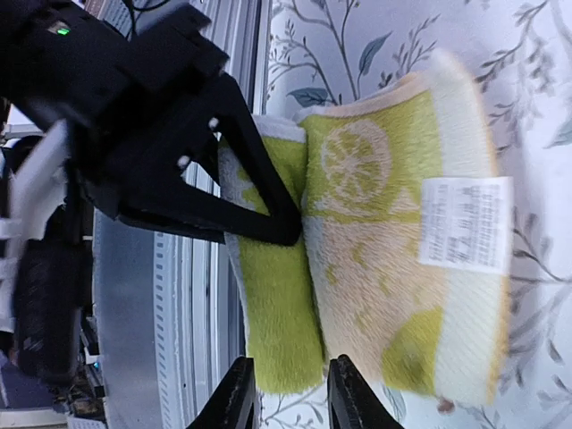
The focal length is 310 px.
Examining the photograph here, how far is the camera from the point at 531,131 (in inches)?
3.49

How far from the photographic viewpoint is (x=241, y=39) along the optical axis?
235 millimetres

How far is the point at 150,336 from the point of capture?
30.8 cm

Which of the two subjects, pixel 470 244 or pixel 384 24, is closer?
pixel 470 244

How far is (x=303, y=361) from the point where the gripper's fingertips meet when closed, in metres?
0.04

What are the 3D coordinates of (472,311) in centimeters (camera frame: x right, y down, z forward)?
(6.8, 3.6, 9.3)

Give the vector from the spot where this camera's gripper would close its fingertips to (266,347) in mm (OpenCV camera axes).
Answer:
(-11, 8, 34)

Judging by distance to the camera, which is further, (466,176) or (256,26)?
(256,26)

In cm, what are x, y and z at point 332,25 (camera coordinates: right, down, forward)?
(2.8, -11.6, 16.3)

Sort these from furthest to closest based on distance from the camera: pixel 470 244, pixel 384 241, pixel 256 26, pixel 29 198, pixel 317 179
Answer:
pixel 256 26 → pixel 317 179 → pixel 384 241 → pixel 470 244 → pixel 29 198

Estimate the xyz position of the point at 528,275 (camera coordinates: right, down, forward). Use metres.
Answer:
(0.089, 0.023, 0.087)

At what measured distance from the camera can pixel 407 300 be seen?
0.364 ft

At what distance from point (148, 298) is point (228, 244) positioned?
240mm

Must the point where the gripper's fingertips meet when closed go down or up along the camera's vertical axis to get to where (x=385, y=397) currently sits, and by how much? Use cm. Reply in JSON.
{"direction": "down", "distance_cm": 3.5}

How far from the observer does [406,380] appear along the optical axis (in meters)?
0.11

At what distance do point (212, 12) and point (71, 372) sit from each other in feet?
1.15

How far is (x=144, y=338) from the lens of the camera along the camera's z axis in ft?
1.06

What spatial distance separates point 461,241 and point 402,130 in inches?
2.04

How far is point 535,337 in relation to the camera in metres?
0.08

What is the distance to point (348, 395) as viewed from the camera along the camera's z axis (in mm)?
67

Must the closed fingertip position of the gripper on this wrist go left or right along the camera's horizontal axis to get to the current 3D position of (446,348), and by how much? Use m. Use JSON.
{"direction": "right", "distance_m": 0.059}

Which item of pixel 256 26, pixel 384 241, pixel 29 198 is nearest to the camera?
pixel 29 198

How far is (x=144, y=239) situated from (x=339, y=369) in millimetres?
314

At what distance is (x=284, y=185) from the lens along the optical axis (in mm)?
138

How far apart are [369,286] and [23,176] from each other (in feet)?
0.45

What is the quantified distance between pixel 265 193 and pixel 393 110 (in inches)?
2.66
